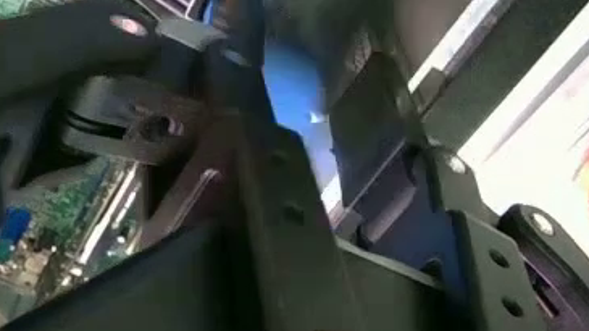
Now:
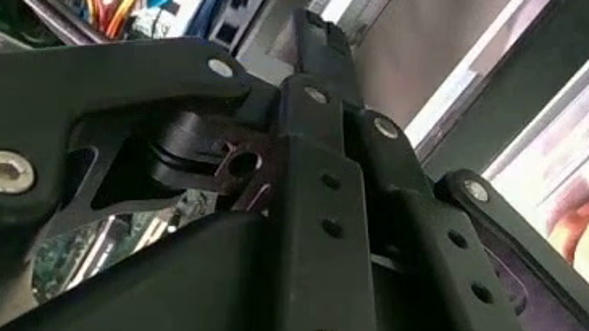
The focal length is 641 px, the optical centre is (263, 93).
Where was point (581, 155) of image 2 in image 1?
out of view
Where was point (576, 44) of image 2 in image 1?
out of view
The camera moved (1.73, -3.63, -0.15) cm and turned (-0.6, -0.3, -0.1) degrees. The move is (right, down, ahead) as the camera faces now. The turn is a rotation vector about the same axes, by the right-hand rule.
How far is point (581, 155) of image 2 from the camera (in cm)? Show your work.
In image 1: out of view, so can't triangulate
Depth ≈ 40.4 cm
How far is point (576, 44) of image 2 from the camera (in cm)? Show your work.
In image 1: out of view, so can't triangulate
Depth ≈ 17.5 cm
